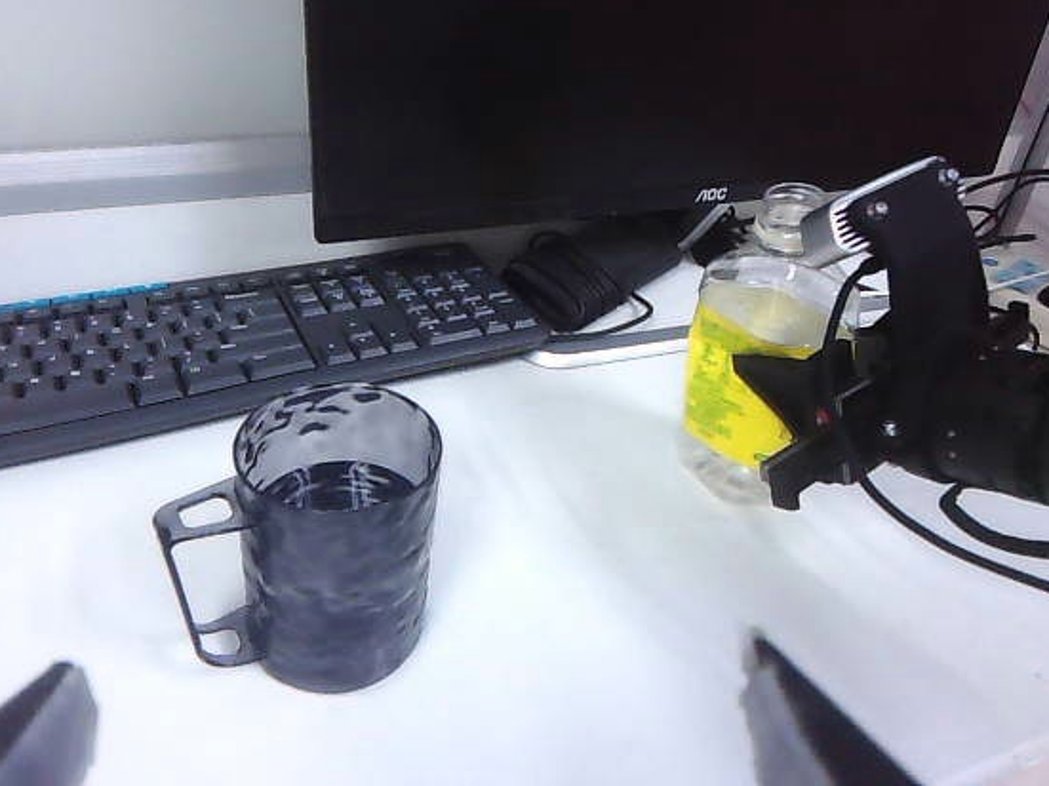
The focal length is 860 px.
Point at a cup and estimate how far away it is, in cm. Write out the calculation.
Position in the image: (320, 596)
Opposite edges: (278, 678), (307, 388)
Size in the image = √((307 − 278)² + (678 − 388)²) = 291 px
Real size ≈ 11.3 cm
Distance from the camera = focal length × real size ÷ size in the image = 860 × 11.3 ÷ 291 = 33.4 cm
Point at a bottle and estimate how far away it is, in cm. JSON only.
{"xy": [766, 301], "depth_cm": 41.0}
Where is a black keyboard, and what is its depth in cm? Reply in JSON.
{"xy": [8, 385], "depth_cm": 44.9}
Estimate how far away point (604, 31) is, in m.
0.495
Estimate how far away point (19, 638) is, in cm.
34.7
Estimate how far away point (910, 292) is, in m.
0.344
